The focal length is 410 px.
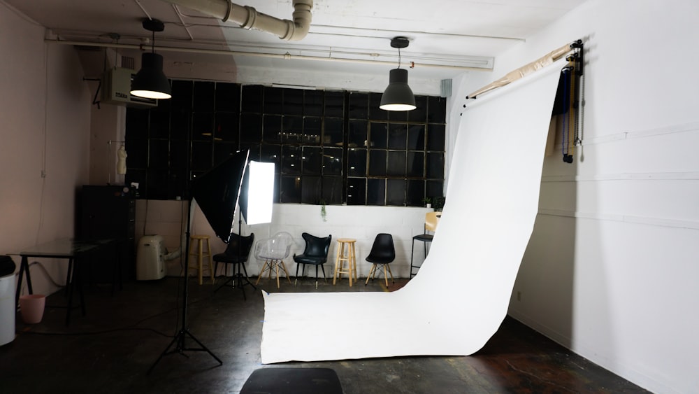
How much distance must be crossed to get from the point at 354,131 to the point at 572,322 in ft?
13.1

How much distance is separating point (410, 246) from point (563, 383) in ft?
11.3

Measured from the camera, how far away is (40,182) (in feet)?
15.1

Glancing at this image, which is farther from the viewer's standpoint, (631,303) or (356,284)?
(356,284)

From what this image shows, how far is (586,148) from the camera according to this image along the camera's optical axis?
3510 millimetres

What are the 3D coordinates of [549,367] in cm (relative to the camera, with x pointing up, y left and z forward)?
(-134, -158, 323)

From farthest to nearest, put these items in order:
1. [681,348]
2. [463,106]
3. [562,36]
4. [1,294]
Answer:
1. [463,106]
2. [562,36]
3. [1,294]
4. [681,348]

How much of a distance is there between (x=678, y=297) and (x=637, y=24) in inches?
78.0

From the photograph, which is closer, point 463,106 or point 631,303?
point 631,303

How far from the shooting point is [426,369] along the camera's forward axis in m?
3.15

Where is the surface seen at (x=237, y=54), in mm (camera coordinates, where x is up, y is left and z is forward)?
(1767, 1390, 5055)

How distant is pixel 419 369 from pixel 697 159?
2.36 metres

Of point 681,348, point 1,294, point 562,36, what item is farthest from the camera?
point 562,36

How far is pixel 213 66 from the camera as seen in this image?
6.01 metres

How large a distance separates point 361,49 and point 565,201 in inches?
116

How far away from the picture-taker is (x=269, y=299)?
4879 millimetres

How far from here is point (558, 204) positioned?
386 cm

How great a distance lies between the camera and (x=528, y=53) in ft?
14.5

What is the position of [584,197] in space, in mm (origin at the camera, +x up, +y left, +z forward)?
(0, -2022, 3506)

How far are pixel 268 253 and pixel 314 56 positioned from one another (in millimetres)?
2687

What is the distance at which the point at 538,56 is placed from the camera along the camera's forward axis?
4.22m

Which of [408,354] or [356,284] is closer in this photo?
[408,354]

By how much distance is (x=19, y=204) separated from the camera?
13.9 ft
